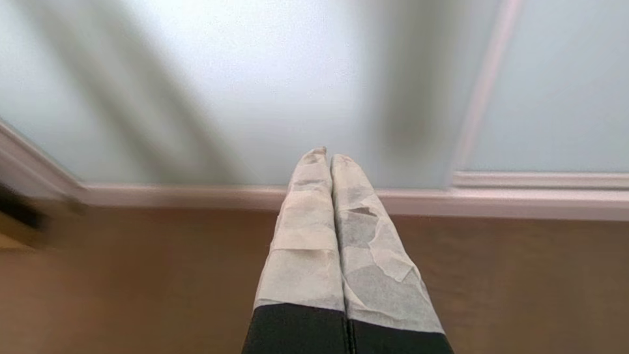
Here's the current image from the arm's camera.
**Question:** 41 cm: is the door at (234, 51) farther than that from the camera? Format: JSON
**Answer:** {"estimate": true}

**Question:** What is the true 3D distance from the door at (234, 51) to the point at (227, 158)? Report lengths in cm. Format: JSON
**Answer:** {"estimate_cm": 28.4}

**Question:** Say the depth of the point at (190, 34). Report lengths in cm. Format: JSON
**Answer:** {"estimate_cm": 53.5}

**Question:** I want to know how far the point at (318, 121) is from the camera. Report lengths in cm. Format: JSON
**Answer:** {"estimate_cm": 67.8}

**Question:** How much distance separates the camera from the point at (259, 69)? Report lengths in cm. Format: JSON
**Answer:** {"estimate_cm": 58.3}

